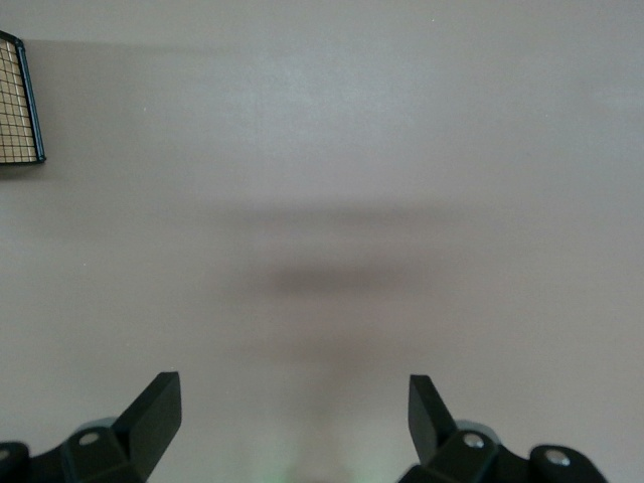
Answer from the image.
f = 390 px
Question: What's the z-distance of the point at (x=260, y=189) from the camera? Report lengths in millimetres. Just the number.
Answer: 550

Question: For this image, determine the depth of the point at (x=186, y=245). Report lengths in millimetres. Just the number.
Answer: 569

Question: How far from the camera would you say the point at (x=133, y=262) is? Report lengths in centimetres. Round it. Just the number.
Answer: 58

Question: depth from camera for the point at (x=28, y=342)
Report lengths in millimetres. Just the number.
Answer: 605

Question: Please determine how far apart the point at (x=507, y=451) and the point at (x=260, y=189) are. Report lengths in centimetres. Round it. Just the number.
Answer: 48

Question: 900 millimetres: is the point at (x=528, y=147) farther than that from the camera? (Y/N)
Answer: N

